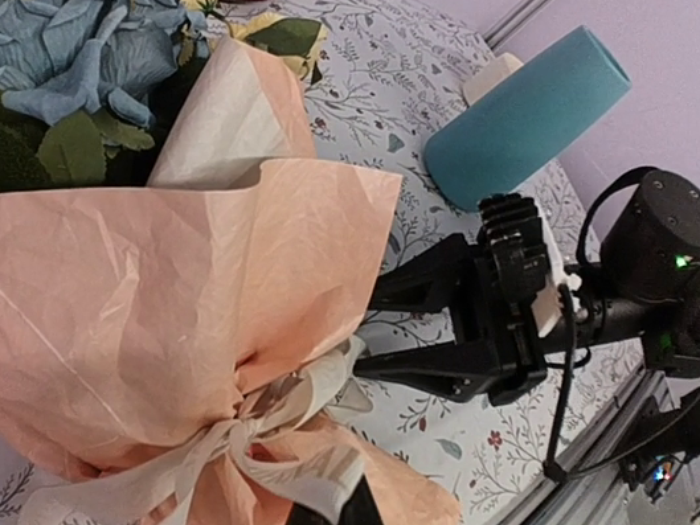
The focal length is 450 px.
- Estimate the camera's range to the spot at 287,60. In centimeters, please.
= 26.7
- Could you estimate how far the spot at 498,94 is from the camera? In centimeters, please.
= 38.2
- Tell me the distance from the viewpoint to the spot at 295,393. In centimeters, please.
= 18.8
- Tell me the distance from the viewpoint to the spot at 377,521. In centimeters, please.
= 7.1
